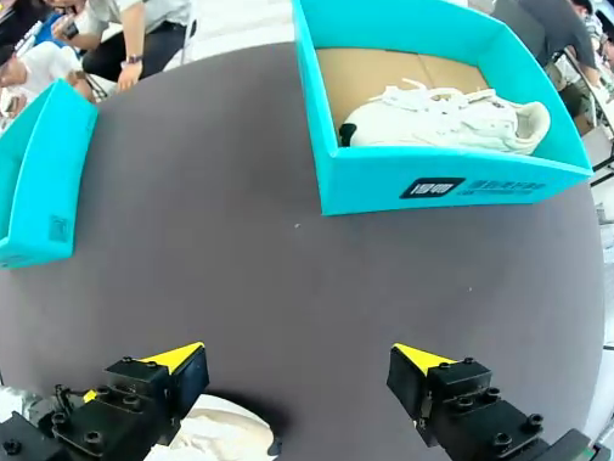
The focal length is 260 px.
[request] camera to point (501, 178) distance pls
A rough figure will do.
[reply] About 20 cm
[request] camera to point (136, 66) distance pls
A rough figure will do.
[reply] About 67 cm
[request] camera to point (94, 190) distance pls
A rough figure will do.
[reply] About 31 cm
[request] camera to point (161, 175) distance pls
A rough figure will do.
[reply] About 31 cm
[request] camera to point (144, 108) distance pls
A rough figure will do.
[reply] About 35 cm
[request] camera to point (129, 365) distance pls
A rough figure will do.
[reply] About 6 cm
